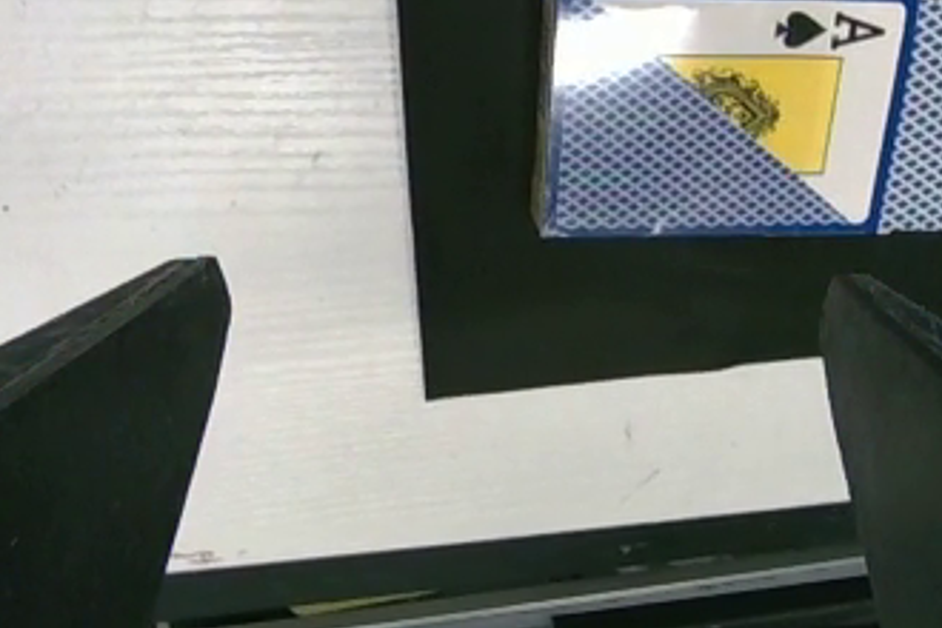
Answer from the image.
forward reach from the fingertips to the blue-backed card deck (centimetres)	11
side offset from the gripper to the blue-backed card deck (centimetres)	6 right
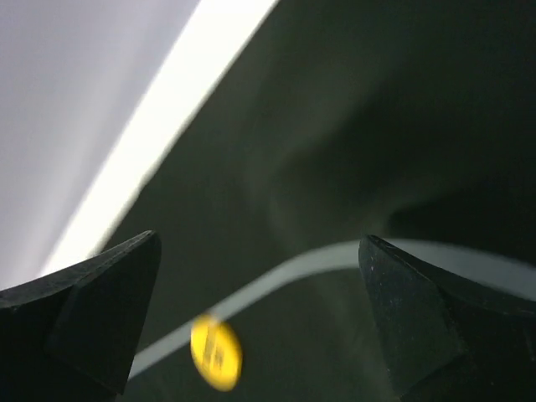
side offset from the gripper to the yellow button (centimetres)	4 left
